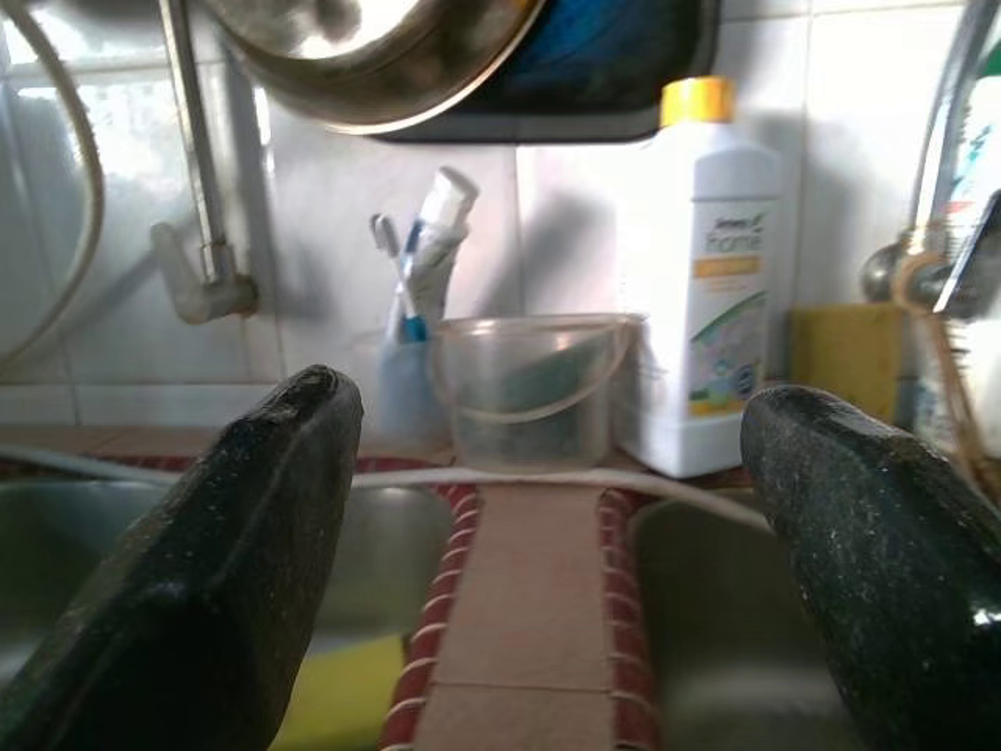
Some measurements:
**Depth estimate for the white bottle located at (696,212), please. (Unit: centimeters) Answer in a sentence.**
Looking through the camera, the white bottle located at (696,212) is about 34.1 cm away.

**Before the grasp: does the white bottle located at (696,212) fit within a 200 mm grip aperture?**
Yes

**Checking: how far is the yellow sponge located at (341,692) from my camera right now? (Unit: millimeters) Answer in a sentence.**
Looking through the camera, the yellow sponge located at (341,692) is about 395 mm away.

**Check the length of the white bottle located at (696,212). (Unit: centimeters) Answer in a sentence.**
The true length of the white bottle located at (696,212), not its pixel size, is 22.9 cm.

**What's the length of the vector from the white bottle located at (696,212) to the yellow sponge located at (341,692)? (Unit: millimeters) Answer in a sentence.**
The direct distance between the white bottle located at (696,212) and the yellow sponge located at (341,692) works out to 362 mm.

